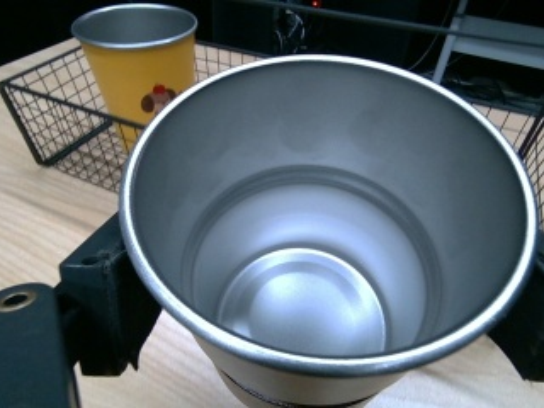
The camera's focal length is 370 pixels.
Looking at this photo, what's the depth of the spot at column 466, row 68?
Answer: Around 189.0 cm.
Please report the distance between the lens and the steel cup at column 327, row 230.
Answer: Roughly 12.6 cm.
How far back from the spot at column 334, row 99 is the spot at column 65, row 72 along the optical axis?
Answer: Around 36.7 cm, I think.
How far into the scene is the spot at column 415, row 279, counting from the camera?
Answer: Approximately 10.0 cm.
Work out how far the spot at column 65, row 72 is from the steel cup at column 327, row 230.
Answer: It comes to 46.9 cm.
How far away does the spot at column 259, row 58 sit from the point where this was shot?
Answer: The camera is 49.9 cm from the spot at column 259, row 58.
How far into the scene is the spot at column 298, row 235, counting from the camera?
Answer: Approximately 12.8 cm.
